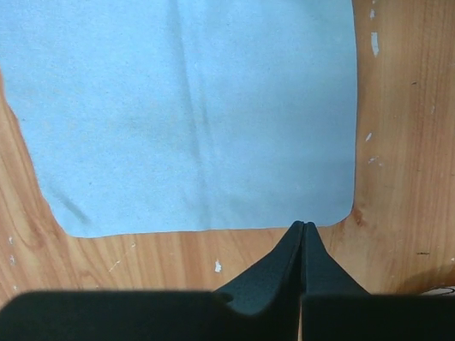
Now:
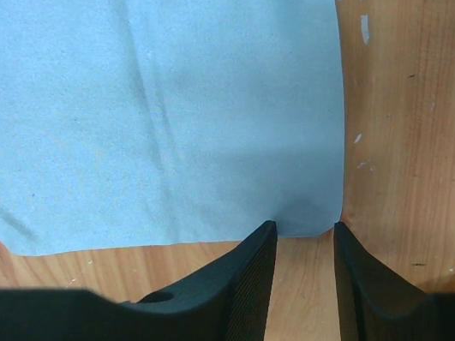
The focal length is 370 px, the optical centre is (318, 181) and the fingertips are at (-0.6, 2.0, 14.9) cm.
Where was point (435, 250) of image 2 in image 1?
[438, 240]
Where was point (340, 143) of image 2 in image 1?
[353, 142]
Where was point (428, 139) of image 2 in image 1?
[430, 138]
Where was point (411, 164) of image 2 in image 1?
[415, 160]
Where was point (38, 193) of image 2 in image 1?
[95, 181]
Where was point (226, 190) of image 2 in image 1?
[253, 183]
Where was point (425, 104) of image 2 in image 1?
[426, 107]
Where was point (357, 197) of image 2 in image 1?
[367, 189]
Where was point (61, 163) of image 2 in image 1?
[116, 155]
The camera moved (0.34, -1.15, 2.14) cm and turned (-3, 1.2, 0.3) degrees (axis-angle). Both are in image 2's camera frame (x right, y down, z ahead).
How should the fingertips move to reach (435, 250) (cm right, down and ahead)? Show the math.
Match in image 1: (438, 240)
Lens distortion: small
Without the rotation = (438, 240) rotated by (3, -1.2, -0.3) degrees = (429, 219)
Shift in y = 219 - 250 = -31 px
Pixels from centre = 219 - 181 = 38 px
Depth = (focal length * move down - pixels from centre * move ahead) / shift = (370 * (-1.15) - 38 * 2.14) / (-31) = (-425.5 - 81.32) / (-31) = -506.82 / (-31) = 16.3 cm
Right of the camera = (x - centre x) * depth / focal length = (435 - 318) * 16.3 / 370 = 5.2 cm
Down from the camera = (y - centre y) * depth / focal length = (250 - 181) * 16.3 / 370 = 3.0 cm
Offset = (right, down, depth) - fingertips = (5.2, 3.0, 16.3) - (-0.6, 2.0, 14.9) = (5.8, 1.0, 1.4) cm
If I closed now, would that point be between the fingertips? no
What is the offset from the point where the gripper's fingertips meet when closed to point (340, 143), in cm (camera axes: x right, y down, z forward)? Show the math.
Match in image 1: (353, 142)
Lens distortion: small
Without the rotation = (353, 142) rotated by (3, -1.2, -0.3) degrees = (345, 122)
Shift in y = 122 - 143 = -21 px
Pixels from centre = 122 - 181 = -59 px
Depth = (focal length * move down - pixels from centre * move ahead) / shift = (370 * (-1.15) - (-59) * 2.14) / (-21) = (-425.5 - (-126.26)) / (-21) = -299.24 / (-21) = 14.2 cm
Right of the camera = (x - centre x) * depth / focal length = (340 - 318) * 14.2 / 370 = 0.8 cm
Down from the camera = (y - centre y) * depth / focal length = (143 - 181) * 14.2 / 370 = -1.5 cm
Offset = (right, down, depth) - fingertips = (0.8, -1.5, 14.2) - (-0.6, 2.0, 14.9) = (1.4, -3.5, -0.7) cm
If I closed now, would that point be between the fingertips? no
